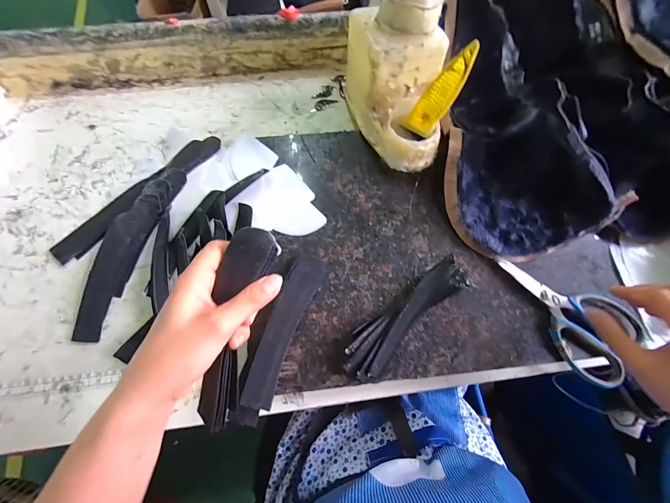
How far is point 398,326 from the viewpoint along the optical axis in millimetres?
341

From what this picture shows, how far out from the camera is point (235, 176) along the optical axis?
0.410 meters

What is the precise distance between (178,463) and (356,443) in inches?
32.76

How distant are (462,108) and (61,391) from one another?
24.93 inches

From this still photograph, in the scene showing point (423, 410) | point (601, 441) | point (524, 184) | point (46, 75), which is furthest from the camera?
point (601, 441)

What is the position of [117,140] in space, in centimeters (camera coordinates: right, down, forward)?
(-34.1, -17.4, 45.0)

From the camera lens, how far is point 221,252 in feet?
0.824

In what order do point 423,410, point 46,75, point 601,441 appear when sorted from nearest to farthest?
point 423,410 < point 46,75 < point 601,441

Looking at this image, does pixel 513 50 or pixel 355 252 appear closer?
pixel 355 252

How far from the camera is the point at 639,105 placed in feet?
1.162

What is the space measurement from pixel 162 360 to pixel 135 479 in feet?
0.314

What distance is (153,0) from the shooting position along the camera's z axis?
4.388 ft

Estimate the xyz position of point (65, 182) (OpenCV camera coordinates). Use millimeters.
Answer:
(-397, -101, 424)

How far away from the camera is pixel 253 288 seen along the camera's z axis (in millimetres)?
233

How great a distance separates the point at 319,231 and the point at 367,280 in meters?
0.092

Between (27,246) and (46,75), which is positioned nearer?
(27,246)

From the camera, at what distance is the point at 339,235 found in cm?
38.9

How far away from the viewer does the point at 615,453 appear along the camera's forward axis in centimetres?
56.1

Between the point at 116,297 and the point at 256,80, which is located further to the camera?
the point at 256,80

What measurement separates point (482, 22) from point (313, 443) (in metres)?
0.662

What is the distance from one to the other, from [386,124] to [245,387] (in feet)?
1.200

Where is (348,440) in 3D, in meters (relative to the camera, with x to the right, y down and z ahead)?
(0.018, 0.255, 0.388)

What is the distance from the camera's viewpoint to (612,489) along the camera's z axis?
1.887ft
